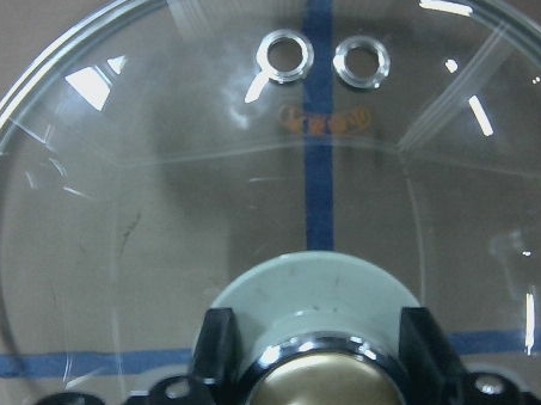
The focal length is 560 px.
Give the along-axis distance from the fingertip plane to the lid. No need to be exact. 3 in
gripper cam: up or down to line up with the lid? Up
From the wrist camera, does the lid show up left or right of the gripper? Left
